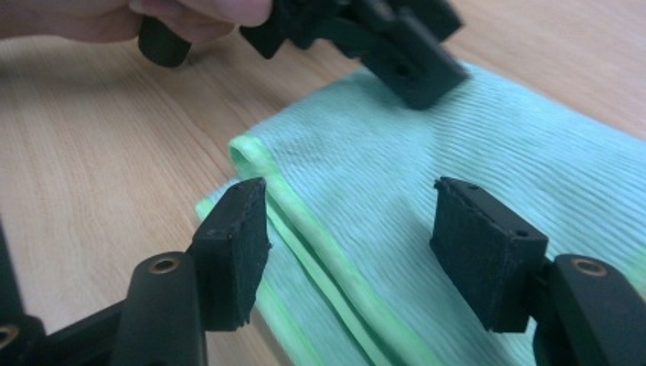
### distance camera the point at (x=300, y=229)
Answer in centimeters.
10.4

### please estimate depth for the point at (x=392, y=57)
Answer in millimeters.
127

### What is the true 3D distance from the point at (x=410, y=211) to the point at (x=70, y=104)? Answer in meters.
0.185

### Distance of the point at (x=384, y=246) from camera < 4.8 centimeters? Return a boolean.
False

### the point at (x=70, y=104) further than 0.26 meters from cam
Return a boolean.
False

